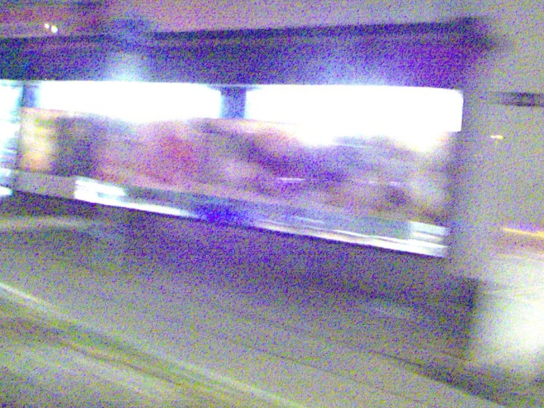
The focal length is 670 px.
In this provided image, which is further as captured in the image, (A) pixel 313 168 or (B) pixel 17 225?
(B) pixel 17 225

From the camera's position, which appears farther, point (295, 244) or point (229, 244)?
point (229, 244)

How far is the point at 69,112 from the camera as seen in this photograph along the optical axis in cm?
1312

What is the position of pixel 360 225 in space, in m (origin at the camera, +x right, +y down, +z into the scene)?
(1.32, 0.30, 9.87)

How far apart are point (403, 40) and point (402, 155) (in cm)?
154

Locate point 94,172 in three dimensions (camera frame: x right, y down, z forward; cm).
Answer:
(-330, -57, 1270)

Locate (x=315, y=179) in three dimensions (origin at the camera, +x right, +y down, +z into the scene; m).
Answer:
(0.67, -0.35, 10.12)

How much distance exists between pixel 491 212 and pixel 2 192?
10269 mm

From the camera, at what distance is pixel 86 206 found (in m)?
12.8

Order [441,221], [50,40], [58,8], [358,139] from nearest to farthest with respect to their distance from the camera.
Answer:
1. [441,221]
2. [358,139]
3. [58,8]
4. [50,40]

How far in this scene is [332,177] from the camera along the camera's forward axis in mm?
9912

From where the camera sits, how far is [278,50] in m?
10.4

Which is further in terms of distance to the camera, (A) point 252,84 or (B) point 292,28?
(A) point 252,84

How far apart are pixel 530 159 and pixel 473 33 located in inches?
70.6

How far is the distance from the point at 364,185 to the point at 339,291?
167 centimetres

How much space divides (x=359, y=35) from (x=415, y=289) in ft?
12.4

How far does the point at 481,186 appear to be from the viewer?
9.14 metres

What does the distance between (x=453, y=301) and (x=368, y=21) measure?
3856mm

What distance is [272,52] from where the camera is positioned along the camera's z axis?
10.4 meters

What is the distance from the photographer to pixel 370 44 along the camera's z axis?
9.37m

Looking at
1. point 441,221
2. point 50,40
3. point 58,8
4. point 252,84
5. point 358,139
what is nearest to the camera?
point 441,221

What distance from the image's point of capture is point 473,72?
29.5 feet

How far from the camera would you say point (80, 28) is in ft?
40.9
